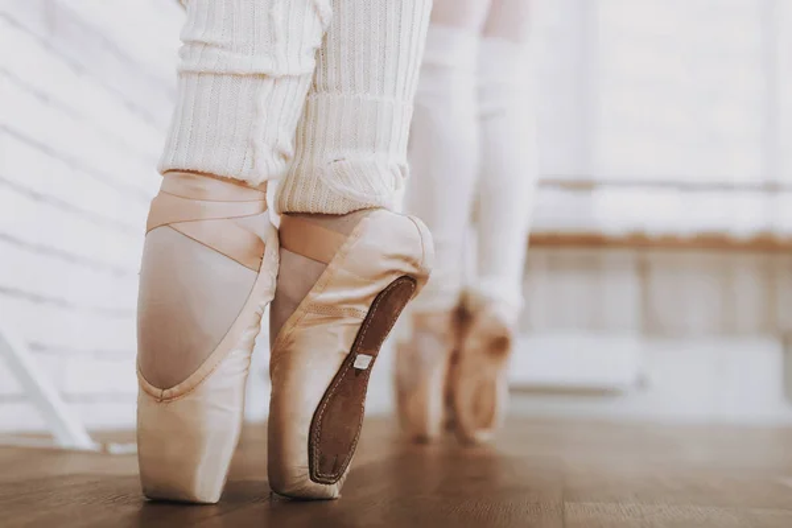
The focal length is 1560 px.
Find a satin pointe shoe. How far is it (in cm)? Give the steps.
Position in the image: (190, 316)
Edge pixels: (180, 500), (217, 178)
Apparent size = sqrt((217 - 180)^2 + (500 - 178)^2) = 324 px
Physical size ≈ 23.0 cm
Distance = focal length * physical size / apparent size = 1560 * 23.0 / 324 = 110.7 cm
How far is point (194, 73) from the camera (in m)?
1.118
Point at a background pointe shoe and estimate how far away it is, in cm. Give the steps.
Position in the image: (481, 372)
Edge pixels: (474, 442), (489, 301)
Apparent size = sqrt((489 - 474)^2 + (442 - 301)^2) = 142 px
Physical size ≈ 18.1 cm
Distance = focal length * physical size / apparent size = 1560 * 18.1 / 142 = 198.8 cm
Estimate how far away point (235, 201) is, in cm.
112.6
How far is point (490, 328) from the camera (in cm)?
195.8
